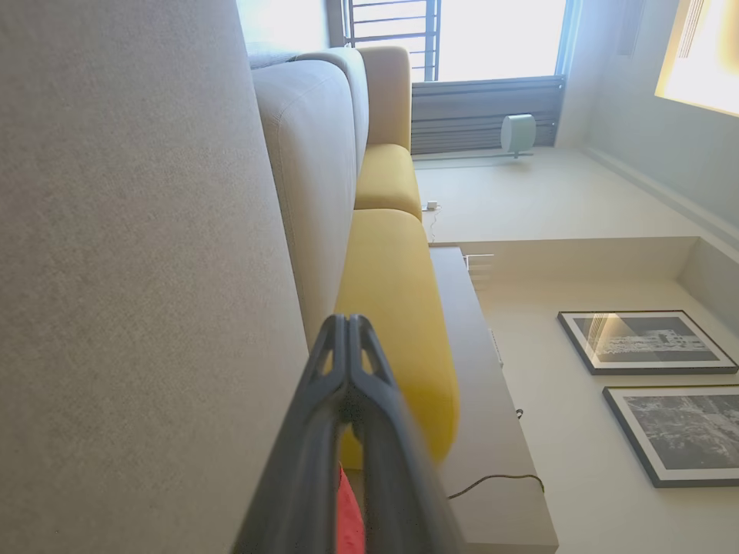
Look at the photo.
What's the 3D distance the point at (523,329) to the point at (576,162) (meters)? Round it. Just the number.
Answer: 1.88
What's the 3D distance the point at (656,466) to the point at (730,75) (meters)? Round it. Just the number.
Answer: 1.99
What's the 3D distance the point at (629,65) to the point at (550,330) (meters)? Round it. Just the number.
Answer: 2.30
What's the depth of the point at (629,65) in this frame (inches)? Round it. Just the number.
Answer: 109
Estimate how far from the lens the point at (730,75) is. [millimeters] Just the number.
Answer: 1903
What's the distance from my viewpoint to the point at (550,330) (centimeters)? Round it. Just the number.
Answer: 186
